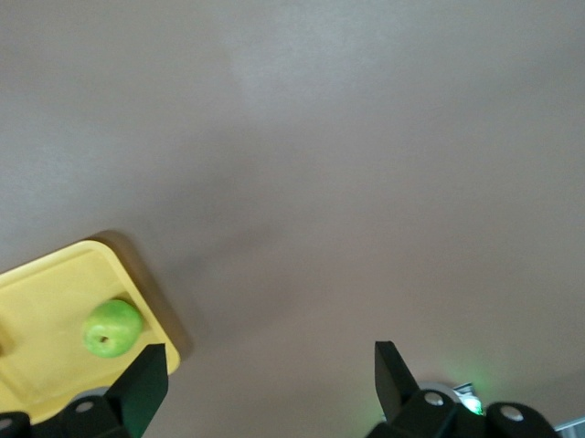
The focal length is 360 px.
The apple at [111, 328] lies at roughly 50.7 centimetres from the camera.
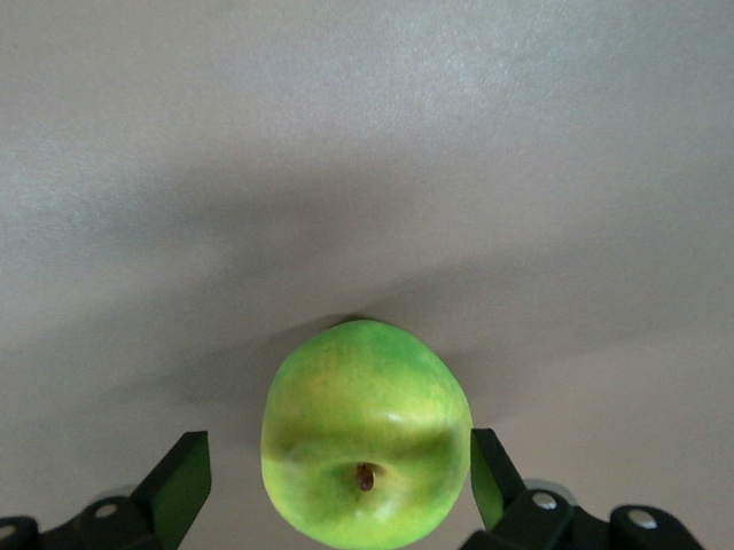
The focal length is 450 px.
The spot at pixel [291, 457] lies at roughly 14.4 centimetres from the camera.
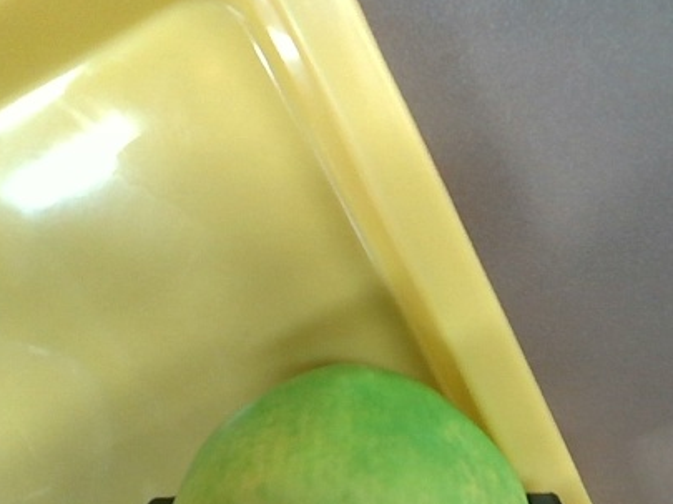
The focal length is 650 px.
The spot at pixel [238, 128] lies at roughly 15.3 centimetres from the camera.
